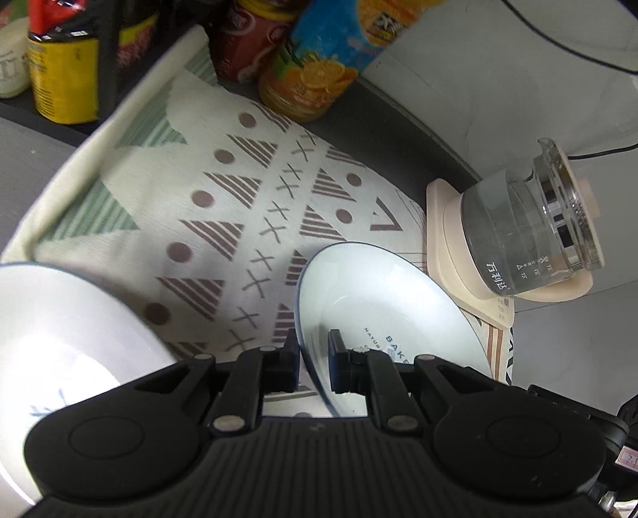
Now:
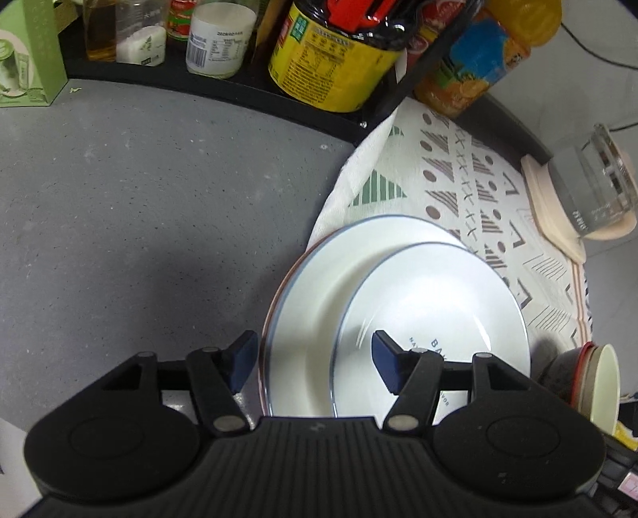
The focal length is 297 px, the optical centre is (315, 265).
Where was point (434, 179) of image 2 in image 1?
[208, 204]
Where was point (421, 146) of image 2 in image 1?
[213, 158]
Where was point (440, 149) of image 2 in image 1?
[252, 161]
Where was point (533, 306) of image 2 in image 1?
hidden
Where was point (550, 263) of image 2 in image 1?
hidden
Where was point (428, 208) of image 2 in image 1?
[171, 246]
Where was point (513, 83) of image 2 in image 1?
[422, 79]
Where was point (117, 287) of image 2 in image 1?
out of view
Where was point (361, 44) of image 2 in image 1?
[52, 44]
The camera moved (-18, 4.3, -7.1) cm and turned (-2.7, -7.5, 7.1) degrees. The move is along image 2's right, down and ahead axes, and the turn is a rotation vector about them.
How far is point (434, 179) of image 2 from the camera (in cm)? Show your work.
Match in image 1: (208, 204)
Lens distortion: too large to triangulate
Depth by eye ≈ 28.2 cm
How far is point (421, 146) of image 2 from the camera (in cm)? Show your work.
Match in image 1: (213, 158)
Lens distortion: too large to triangulate
Depth by eye ≈ 29.3 cm
